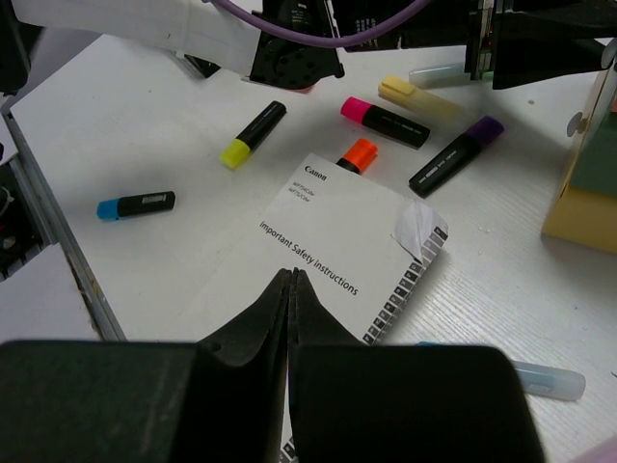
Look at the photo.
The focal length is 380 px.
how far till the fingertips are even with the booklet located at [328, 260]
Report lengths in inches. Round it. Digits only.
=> 5
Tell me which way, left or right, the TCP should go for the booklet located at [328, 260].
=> right
